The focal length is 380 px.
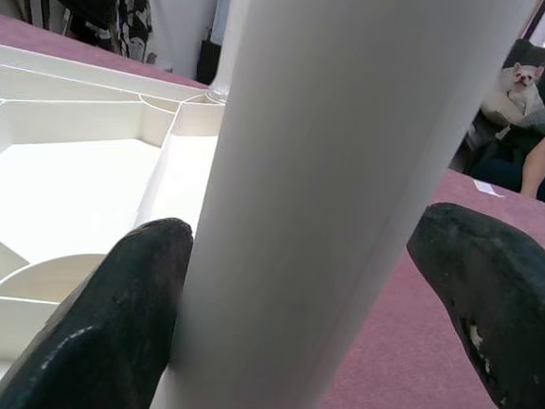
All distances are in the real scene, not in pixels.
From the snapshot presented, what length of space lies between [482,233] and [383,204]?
3.0 centimetres

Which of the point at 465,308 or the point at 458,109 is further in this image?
the point at 465,308

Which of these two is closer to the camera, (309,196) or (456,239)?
(309,196)

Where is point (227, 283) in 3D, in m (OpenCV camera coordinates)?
(-0.008, 0.013, 0.066)

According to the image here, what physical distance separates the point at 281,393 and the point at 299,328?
0.054ft

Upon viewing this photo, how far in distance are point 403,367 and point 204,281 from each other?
0.682 ft

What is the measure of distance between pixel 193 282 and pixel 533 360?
58 millimetres

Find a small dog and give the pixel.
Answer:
(522,82)

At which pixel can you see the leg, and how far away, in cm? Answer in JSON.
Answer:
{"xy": [348, 112], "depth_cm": 5.3}

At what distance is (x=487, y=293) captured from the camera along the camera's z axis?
6.9 cm

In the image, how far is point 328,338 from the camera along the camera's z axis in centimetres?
6.7

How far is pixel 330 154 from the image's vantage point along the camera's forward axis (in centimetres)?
5.5

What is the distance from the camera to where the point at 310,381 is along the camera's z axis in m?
0.073

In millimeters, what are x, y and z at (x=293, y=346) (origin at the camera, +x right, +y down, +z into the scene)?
(4, 25, 67)

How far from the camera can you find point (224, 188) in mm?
63

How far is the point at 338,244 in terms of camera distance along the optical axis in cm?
5.9

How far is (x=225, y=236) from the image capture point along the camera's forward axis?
64mm

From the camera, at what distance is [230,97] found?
0.202 feet
